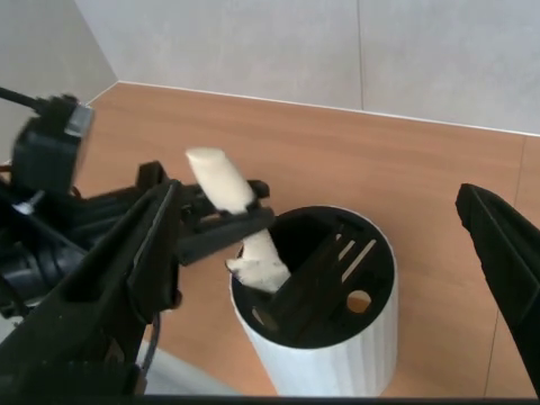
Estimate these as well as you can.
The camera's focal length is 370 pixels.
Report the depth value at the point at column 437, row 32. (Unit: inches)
23.2
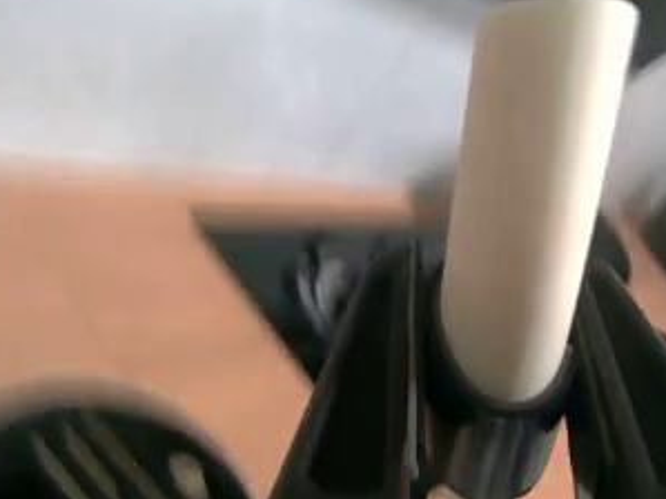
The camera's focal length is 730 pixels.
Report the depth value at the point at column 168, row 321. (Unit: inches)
28.9
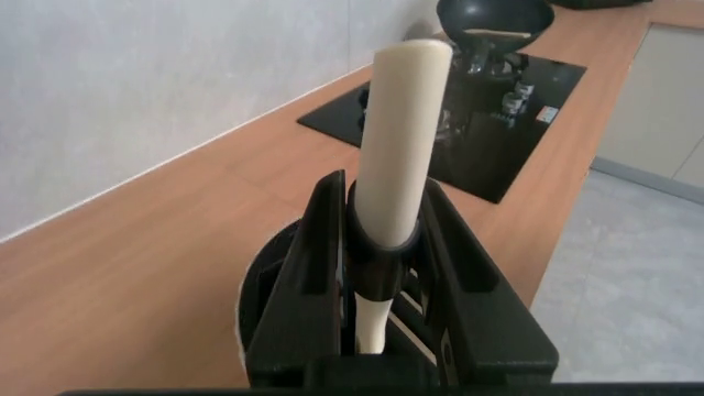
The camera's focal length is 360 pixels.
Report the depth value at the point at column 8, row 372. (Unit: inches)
13.4
